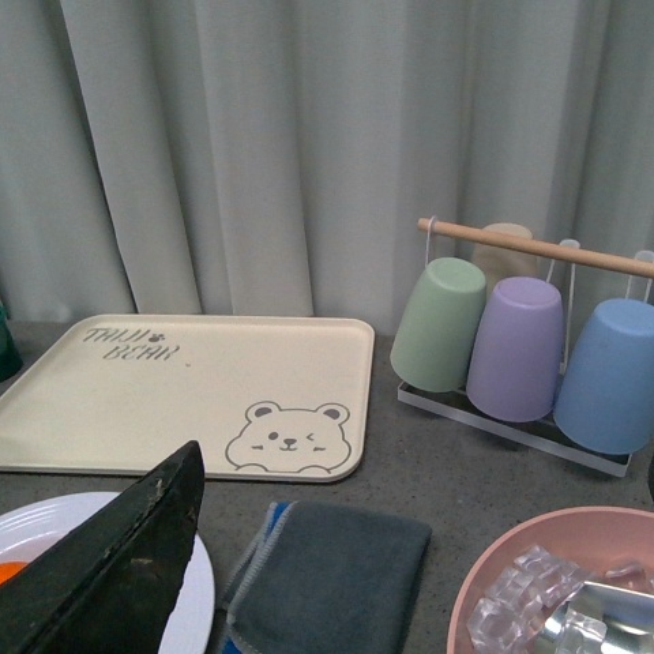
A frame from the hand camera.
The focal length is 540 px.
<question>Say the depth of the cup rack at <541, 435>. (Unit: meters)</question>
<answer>0.498 m</answer>
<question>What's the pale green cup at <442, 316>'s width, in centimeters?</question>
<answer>6.7 cm</answer>
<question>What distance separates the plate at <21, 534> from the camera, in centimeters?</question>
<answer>40.0 cm</answer>
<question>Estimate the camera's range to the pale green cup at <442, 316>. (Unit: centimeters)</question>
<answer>46.5 cm</answer>
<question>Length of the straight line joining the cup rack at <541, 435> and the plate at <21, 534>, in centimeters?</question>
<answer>43.3 cm</answer>
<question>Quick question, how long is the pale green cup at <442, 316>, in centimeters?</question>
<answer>12.4 cm</answer>
